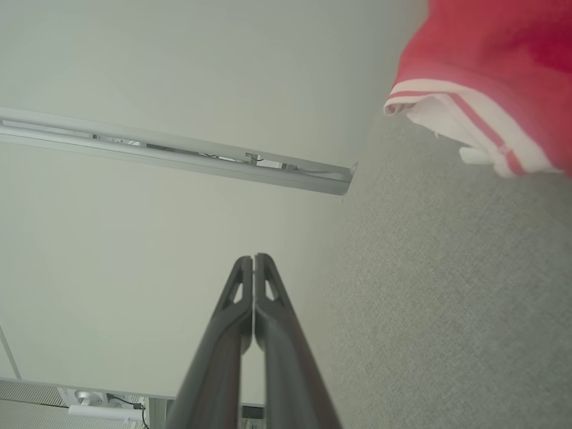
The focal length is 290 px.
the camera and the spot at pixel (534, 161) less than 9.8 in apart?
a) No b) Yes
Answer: b
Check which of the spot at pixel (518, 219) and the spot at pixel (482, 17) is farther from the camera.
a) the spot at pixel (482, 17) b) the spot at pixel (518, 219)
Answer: b
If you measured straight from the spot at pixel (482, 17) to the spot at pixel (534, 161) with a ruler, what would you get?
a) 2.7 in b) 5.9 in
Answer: a
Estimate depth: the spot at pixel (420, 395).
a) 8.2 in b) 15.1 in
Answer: a
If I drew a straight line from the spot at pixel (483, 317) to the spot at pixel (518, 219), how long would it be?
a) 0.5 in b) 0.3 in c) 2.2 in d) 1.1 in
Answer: c
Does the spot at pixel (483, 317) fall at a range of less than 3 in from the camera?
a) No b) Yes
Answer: a
